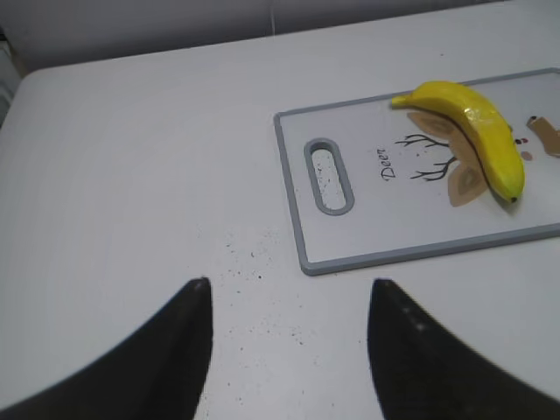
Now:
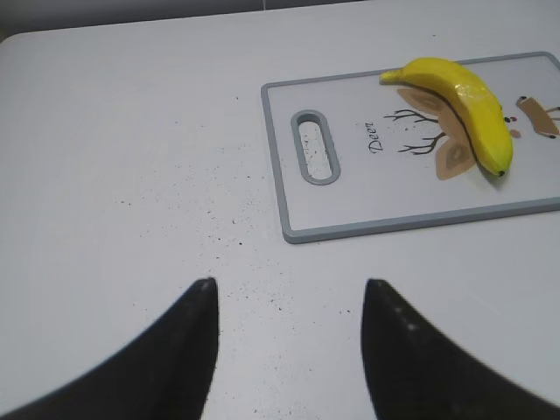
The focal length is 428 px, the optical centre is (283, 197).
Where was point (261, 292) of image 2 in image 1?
[281, 326]
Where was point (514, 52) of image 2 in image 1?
[523, 69]
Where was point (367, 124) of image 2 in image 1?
[378, 151]
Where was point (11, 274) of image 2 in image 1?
[44, 313]
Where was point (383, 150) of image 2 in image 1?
[396, 177]
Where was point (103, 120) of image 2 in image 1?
[123, 155]
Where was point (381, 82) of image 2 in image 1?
[391, 107]
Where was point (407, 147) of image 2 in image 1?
[419, 173]
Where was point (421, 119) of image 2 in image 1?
[432, 143]
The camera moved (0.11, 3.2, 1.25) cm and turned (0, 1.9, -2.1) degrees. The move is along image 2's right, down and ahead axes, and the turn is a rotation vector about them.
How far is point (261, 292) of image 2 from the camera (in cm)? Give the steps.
Match in image 1: (281, 326)
Lens distortion: small
Corrected for the turn = (281, 326) rotated by (0, -1.9, 2.1) degrees = (262, 326)
Shift in y = 326 - 292 = 34 px
Pixels from centre = 326 - 197 = 129 px
Depth = (focal length * move down - pixels from centre * move ahead) / shift = (428 * 3.2 - 129 * 1.25) / 34 = (1369.6 - 161.25) / 34 = 1208.35 / 34 = 35.5 cm
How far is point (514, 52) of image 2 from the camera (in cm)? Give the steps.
Match in image 1: (523, 69)
Lens distortion: small
Corrected for the turn = (523, 69) rotated by (0, -1.9, 2.1) degrees = (509, 80)
Shift in y = 80 - 52 = 28 px
Pixels from centre = 80 - 197 = -117 px
Depth = (focal length * move down - pixels from centre * move ahead) / shift = (428 * 3.2 - (-117) * 1.25) / 28 = (1369.6 - (-146.25)) / 28 = 1515.85 / 28 = 54.1 cm
